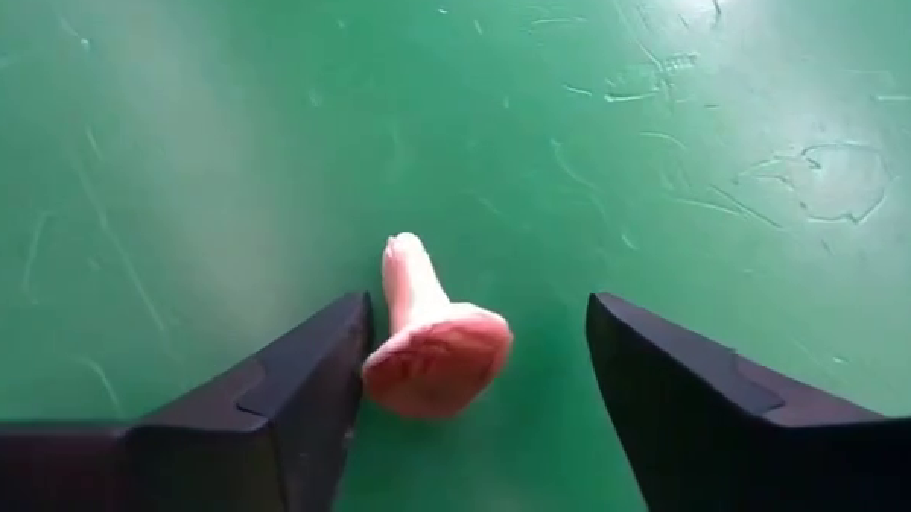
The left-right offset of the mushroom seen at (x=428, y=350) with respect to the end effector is 1.3 cm to the left.
